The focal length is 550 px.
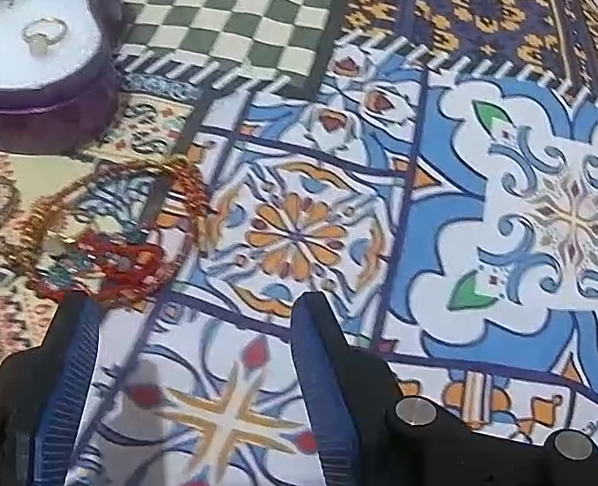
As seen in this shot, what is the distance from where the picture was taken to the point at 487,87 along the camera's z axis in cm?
21.7

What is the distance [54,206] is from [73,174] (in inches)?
0.62

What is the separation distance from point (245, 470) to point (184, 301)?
5.8cm

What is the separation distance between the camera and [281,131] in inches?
7.96

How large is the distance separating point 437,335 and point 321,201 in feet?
0.20

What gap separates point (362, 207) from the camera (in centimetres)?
18.9

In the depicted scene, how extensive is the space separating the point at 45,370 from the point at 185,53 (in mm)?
170

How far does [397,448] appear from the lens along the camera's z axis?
0.267 feet

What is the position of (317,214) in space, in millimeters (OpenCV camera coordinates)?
(6, -10, 187)

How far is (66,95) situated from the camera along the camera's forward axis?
17.4 cm

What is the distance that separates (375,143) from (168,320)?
101mm

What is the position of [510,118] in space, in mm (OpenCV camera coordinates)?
(88, -47, 209)

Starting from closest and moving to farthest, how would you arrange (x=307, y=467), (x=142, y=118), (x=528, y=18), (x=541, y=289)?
(x=307, y=467), (x=541, y=289), (x=142, y=118), (x=528, y=18)

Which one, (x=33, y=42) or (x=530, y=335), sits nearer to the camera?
(x=530, y=335)

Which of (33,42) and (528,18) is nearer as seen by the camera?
(33,42)

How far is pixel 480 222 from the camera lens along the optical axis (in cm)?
18.9

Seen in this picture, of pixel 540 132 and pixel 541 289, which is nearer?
pixel 541 289

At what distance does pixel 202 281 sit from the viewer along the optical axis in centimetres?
17.1

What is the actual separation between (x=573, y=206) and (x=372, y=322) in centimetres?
9.3

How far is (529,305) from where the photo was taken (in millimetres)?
175

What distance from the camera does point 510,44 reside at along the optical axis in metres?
0.23

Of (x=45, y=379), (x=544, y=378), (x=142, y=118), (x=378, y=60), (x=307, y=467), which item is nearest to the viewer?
(x=45, y=379)

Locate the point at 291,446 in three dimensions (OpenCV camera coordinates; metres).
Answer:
(0.000, 0.054, 0.138)
